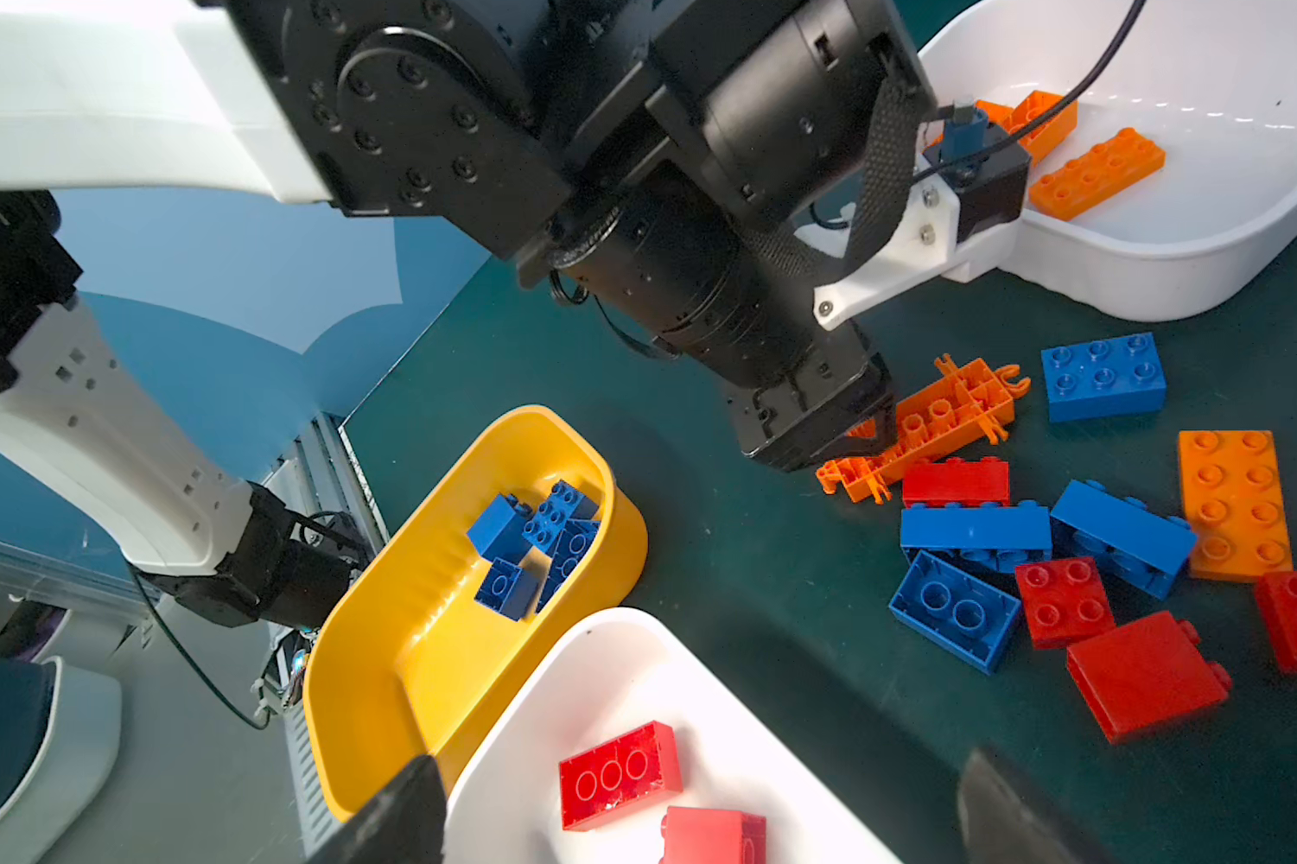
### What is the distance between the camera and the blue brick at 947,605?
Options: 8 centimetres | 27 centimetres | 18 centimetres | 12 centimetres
27 centimetres

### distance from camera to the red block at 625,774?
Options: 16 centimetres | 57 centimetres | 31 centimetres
31 centimetres

